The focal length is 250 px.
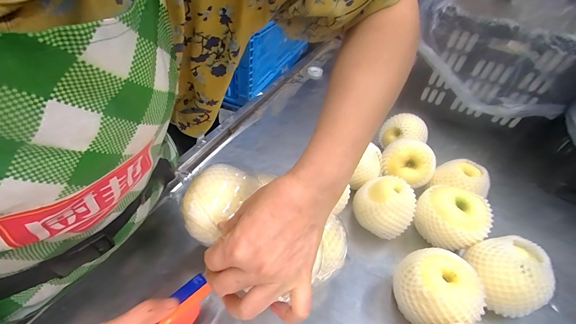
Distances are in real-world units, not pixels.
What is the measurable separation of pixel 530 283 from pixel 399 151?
25.6cm

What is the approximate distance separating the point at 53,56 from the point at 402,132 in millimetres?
570

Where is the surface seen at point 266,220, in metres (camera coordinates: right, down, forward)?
(-0.016, 0.045, 0.195)

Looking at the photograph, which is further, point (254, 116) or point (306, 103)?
point (306, 103)

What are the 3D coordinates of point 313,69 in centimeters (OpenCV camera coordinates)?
(9.5, -34.7, 94.3)

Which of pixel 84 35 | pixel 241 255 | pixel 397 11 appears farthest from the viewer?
pixel 397 11

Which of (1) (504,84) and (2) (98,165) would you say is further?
(1) (504,84)

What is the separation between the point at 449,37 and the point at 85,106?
774mm

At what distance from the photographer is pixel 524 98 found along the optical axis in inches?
22.52

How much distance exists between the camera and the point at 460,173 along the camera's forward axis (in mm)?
454

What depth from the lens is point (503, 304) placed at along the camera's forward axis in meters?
0.327

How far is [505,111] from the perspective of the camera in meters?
0.602

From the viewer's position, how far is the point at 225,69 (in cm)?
26.2

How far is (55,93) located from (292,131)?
513 millimetres

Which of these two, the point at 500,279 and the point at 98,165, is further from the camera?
the point at 500,279

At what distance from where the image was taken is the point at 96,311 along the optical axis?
0.322 metres

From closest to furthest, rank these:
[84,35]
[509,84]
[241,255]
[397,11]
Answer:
[84,35]
[241,255]
[397,11]
[509,84]

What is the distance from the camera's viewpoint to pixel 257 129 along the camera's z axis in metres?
0.632

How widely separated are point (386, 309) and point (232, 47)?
0.384 metres

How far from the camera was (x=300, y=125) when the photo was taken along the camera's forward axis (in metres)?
0.658

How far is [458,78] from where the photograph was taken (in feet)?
2.119

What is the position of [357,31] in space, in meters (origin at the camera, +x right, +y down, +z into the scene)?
(0.065, -0.122, 0.236)

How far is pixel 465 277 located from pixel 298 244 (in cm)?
24.2
